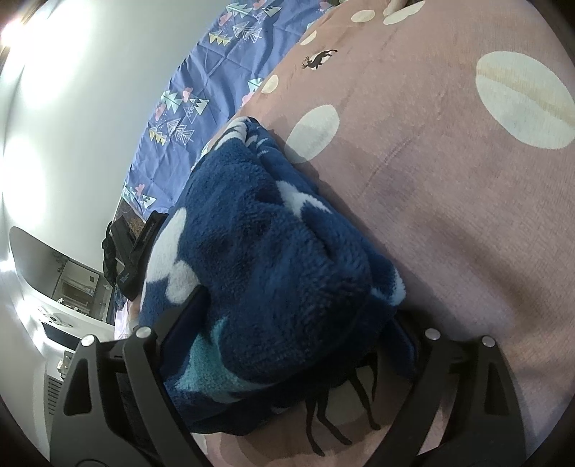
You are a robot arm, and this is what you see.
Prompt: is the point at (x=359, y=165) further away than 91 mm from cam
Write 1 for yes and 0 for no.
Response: 1

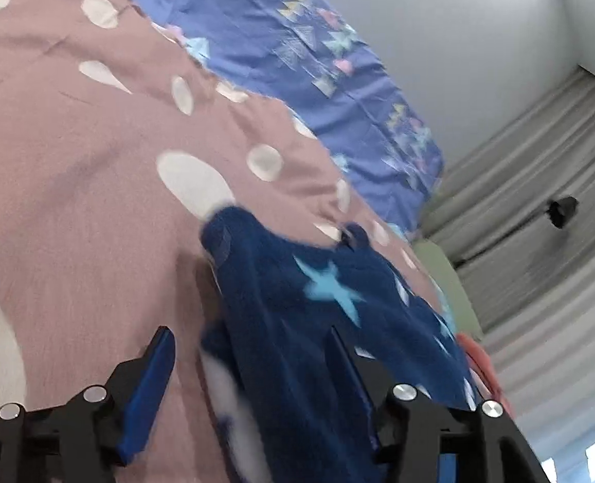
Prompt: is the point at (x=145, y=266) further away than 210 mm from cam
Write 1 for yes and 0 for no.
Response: 0

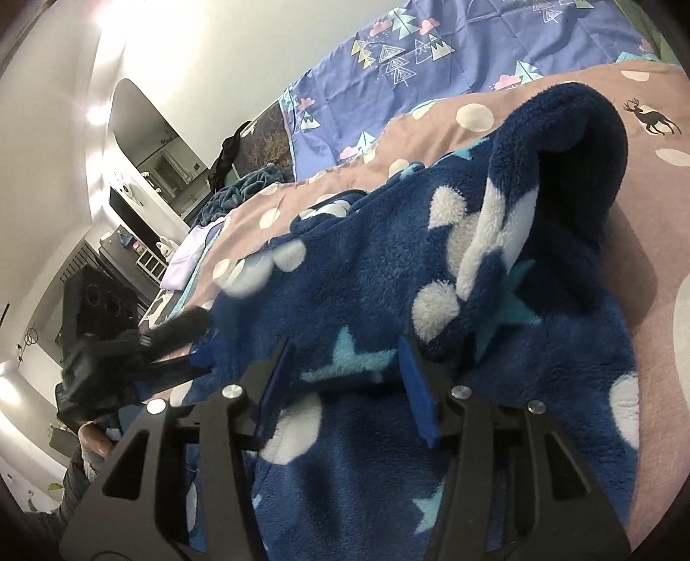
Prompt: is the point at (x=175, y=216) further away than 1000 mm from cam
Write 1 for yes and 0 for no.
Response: 1

